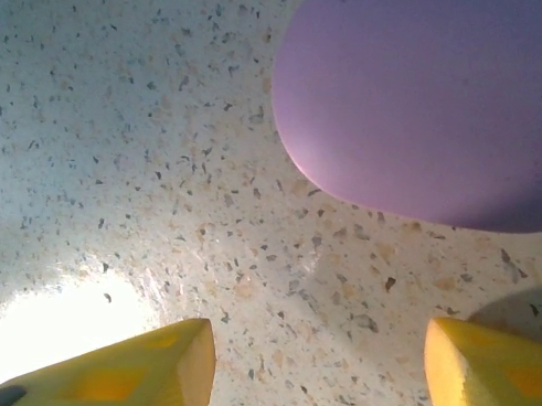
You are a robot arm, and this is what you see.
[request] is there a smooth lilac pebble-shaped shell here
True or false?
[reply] True
